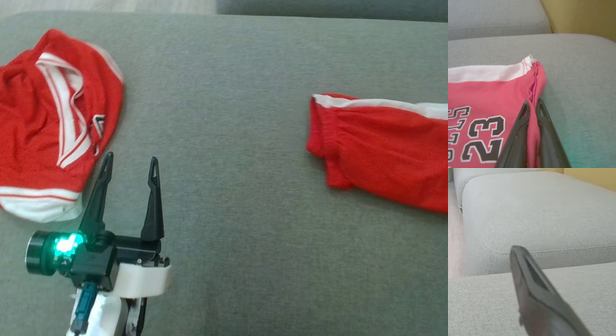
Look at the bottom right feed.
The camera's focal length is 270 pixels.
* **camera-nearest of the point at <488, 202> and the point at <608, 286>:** The point at <608, 286>.
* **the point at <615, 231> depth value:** 27.9 inches.
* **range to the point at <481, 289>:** 15.0 inches.
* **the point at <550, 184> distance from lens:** 47.5 inches.
